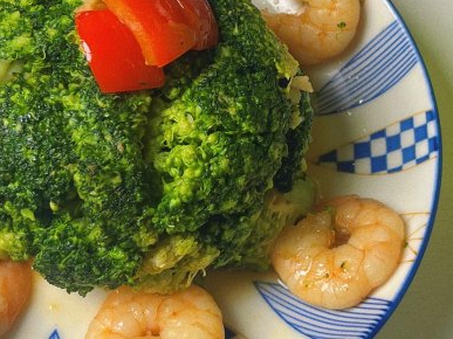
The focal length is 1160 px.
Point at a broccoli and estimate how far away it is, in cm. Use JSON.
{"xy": [116, 143], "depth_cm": 34.7}
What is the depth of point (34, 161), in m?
0.349
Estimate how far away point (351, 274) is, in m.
0.371
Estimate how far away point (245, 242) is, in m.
0.379
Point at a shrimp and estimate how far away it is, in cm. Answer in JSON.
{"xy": [340, 251], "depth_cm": 37.8}
